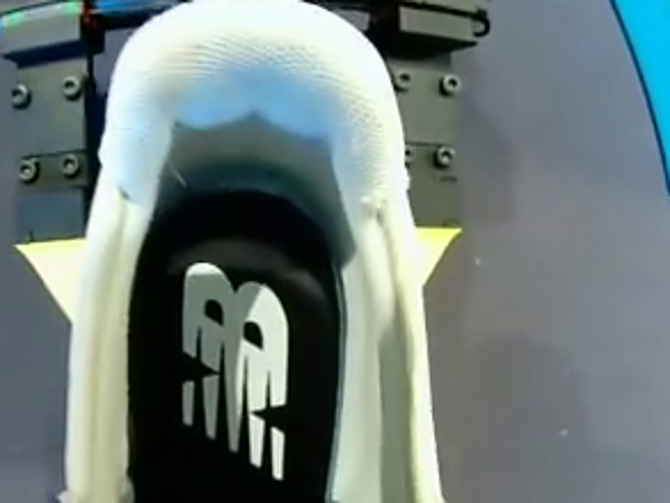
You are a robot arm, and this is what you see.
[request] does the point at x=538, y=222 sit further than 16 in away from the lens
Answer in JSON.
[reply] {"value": false}
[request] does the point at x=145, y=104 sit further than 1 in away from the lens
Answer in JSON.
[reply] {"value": true}
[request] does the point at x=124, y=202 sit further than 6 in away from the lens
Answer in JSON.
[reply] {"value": false}
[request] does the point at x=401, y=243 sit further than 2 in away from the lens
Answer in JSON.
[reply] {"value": true}
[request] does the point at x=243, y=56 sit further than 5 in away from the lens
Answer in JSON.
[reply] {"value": false}
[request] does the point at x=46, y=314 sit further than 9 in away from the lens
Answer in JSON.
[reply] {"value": false}
